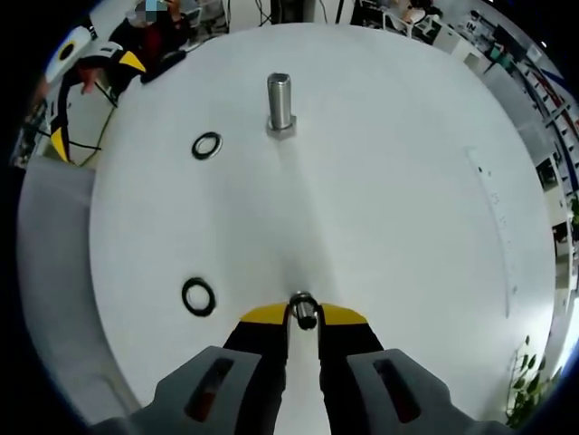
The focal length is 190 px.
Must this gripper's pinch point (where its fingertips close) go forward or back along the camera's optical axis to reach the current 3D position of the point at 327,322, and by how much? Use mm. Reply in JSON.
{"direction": "back", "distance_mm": 39}

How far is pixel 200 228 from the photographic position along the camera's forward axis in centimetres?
15.6

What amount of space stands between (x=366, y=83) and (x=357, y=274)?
0.256 meters

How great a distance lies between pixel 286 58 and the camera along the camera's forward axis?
0.223m

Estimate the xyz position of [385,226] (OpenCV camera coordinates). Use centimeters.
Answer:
(8.1, 0.4, 16.1)

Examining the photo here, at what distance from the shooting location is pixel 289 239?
0.156 metres

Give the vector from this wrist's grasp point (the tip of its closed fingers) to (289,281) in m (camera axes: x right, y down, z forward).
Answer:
(-0.009, -0.015, 0.023)

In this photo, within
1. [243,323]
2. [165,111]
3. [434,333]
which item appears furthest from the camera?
[165,111]

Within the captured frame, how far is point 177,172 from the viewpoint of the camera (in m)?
0.169

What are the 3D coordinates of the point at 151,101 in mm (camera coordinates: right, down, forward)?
(-239, -198, 201)

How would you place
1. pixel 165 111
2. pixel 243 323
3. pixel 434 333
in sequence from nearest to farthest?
1. pixel 243 323
2. pixel 434 333
3. pixel 165 111

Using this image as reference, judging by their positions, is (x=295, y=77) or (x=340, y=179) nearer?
(x=340, y=179)

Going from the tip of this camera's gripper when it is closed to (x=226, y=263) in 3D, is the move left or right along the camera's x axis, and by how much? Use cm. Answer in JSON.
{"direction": "left", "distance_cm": 6.2}

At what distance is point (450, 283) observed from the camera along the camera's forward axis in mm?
148

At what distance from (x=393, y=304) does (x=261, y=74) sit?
0.317 meters

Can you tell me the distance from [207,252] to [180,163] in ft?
0.335

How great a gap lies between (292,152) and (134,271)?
0.206 m

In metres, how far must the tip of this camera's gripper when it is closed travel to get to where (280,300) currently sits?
0.025

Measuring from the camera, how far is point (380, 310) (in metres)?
0.143

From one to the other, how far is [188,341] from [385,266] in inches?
7.53

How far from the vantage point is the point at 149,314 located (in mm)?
134

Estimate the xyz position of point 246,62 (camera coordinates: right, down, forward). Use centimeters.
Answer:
(-7.9, -25.1, 21.9)

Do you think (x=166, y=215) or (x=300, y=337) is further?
(x=166, y=215)

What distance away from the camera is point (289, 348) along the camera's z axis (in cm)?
13.4

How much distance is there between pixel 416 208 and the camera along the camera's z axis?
0.546 feet

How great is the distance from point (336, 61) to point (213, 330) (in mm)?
389
